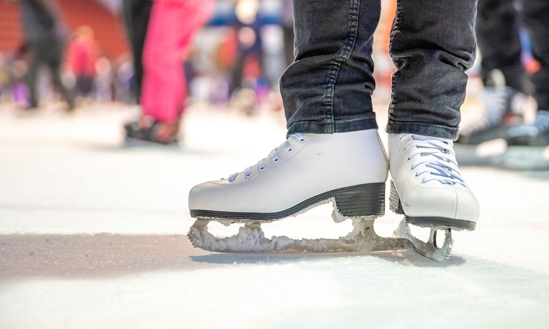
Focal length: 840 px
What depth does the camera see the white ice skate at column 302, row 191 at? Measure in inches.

43.1 inches

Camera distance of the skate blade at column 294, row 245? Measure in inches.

43.1 inches

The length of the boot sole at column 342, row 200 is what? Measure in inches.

9.9 inches

